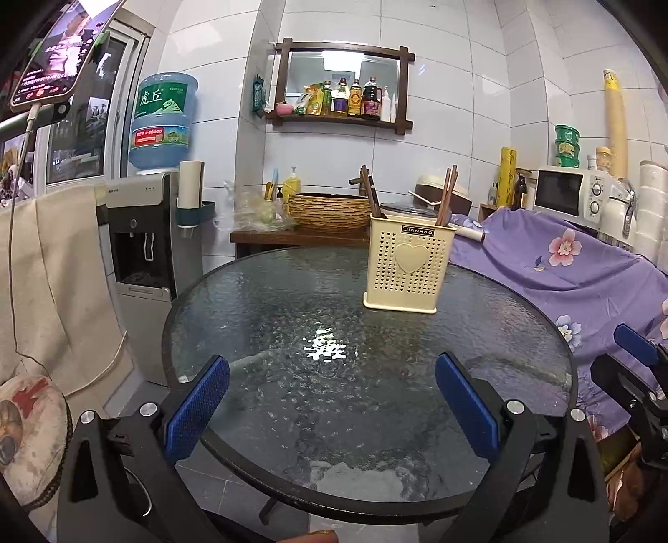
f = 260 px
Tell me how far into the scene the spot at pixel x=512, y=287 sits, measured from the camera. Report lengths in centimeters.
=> 77.2
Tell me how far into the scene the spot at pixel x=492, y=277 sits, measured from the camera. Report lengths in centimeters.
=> 83.2
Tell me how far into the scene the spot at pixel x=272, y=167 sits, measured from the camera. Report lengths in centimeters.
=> 127.6
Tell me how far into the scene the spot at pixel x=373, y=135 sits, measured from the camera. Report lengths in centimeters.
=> 121.3
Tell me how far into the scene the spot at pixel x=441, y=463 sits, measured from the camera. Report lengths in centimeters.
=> 17.0
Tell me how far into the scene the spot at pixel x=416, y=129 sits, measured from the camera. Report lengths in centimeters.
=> 119.0
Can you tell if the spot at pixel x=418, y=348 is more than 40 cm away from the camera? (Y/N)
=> N.
